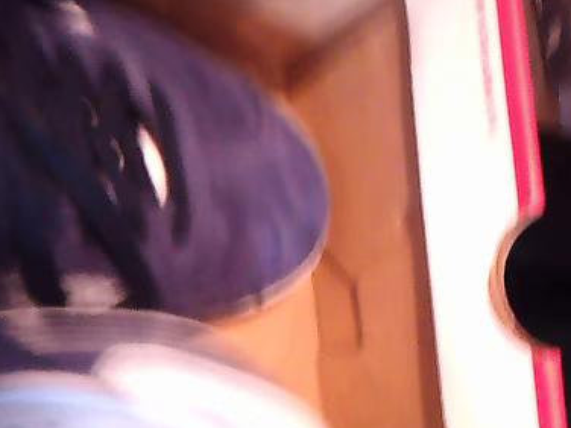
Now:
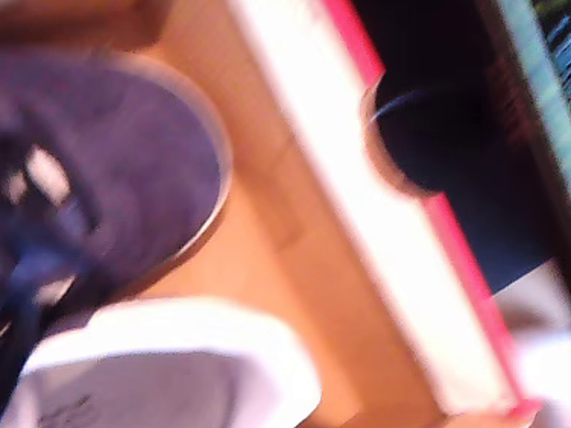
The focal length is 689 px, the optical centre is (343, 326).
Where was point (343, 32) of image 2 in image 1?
[521, 155]
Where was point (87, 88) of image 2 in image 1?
[226, 106]
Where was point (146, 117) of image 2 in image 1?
[270, 161]
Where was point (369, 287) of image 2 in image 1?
out of view
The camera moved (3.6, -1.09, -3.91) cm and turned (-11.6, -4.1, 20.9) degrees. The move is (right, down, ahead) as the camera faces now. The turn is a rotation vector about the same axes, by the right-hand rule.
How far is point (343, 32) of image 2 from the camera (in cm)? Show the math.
In image 1: (521, 155)
Lens distortion: small
With the camera's turn undone = (521, 155) rotated by (11.6, 4.1, -20.9) degrees = (483, -75)
Shift in x = 483 - 343 = 140 px
Pixels from centre = 483 - 343 = 140 px
Depth = (focal length * move right - pixels from centre * move ahead) / shift = (689 * 3.6 - 140 * (-3.91)) / 140 = (2480.4 - (-547.4)) / 140 = 3027.8 / 140 = 21.6 cm
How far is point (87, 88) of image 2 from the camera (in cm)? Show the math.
In image 1: (226, 106)
Lens distortion: small
With the camera's turn undone = (226, 106) rotated by (11.6, 4.1, -20.9) degrees = (166, 1)
Shift in y = 1 - 88 = -87 px
Pixels from centre = 1 - 326 = -325 px
Depth = (focal length * move down - pixels from centre * move ahead) / shift = (689 * (-1.09) - (-325) * (-3.91)) / (-87) = (-751.01 - 1270.75) / (-87) = -2021.76 / (-87) = 23.2 cm
